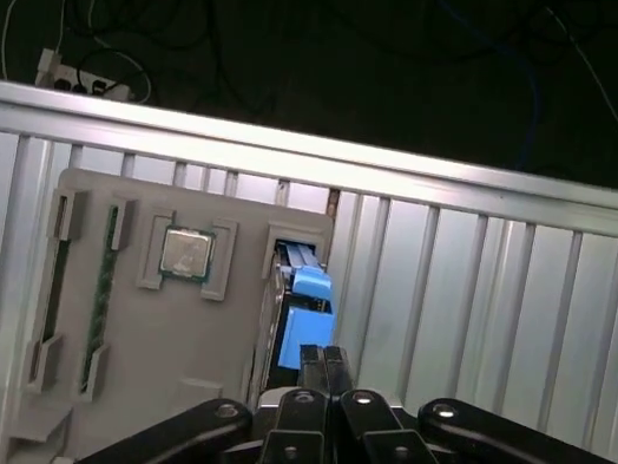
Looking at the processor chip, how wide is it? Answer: 3.4 cm.
